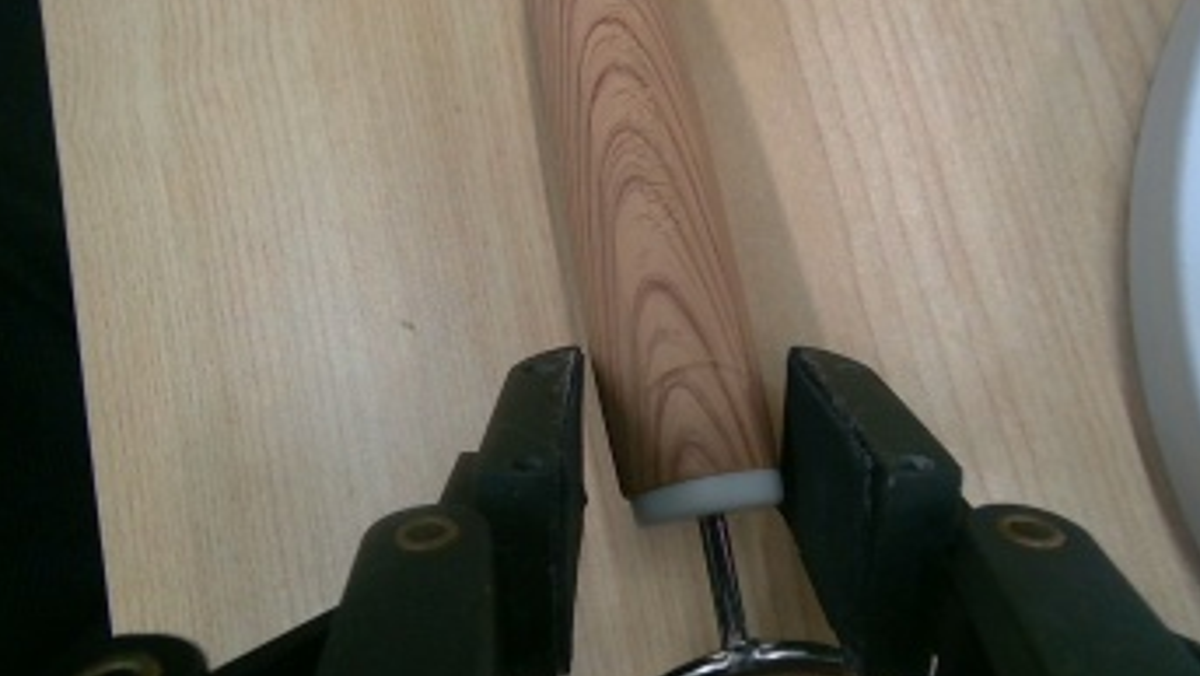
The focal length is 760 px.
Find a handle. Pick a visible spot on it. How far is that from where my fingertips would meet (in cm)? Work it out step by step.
Where the fingertips would meet: at (701, 432), depth ≈ 11.2 cm
Handle: at (645, 218), depth ≈ 10.9 cm
Ahead = object depth − fingertip depth = 10.9 − 11.2 = -0.3 cm
Right of the fingertips ≈ -0.8 cm
Down from the fingertips ≈ -3.1 cm
Total distance = √(ahead² + right² + down²) = √((-0.3)² + (-0.8)² + (-3.1)²) = 3.2 cm
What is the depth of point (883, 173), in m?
0.12
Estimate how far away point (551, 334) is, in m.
0.12
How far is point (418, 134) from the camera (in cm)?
13.2
